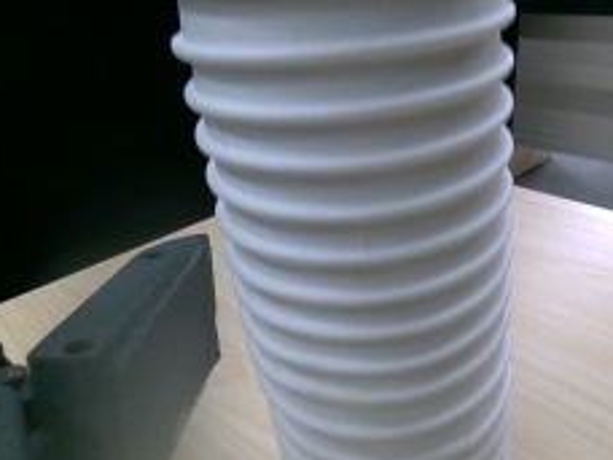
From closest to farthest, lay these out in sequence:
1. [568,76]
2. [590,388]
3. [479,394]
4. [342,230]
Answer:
[342,230], [479,394], [590,388], [568,76]

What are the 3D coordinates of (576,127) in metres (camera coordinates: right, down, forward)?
(0.793, -0.301, 1.632)

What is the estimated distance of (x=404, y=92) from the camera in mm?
123

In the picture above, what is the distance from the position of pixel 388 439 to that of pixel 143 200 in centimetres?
103.1

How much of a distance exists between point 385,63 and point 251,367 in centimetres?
29.5

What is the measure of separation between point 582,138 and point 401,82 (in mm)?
1720

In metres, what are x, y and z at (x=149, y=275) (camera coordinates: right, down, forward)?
(-0.022, 0.007, 0.087)

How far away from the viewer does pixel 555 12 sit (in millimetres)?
1207

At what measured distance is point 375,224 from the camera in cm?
13.8

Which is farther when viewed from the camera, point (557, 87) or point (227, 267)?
point (557, 87)

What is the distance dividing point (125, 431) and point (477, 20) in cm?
10.5

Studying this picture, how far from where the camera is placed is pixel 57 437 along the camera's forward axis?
69 mm

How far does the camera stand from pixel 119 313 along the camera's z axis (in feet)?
0.252

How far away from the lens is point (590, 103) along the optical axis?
156.9 centimetres

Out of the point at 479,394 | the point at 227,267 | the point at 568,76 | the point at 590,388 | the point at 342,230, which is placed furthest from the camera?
the point at 568,76

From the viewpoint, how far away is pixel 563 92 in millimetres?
1623

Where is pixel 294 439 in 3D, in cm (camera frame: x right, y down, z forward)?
(-0.3, 6.7, 18.9)

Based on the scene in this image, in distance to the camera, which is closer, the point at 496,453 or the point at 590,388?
the point at 496,453

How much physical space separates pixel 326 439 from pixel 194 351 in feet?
0.326

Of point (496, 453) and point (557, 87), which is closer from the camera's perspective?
point (496, 453)

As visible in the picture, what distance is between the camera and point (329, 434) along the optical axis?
0.172 meters

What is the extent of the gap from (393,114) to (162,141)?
3.419 feet

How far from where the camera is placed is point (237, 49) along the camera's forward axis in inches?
5.00
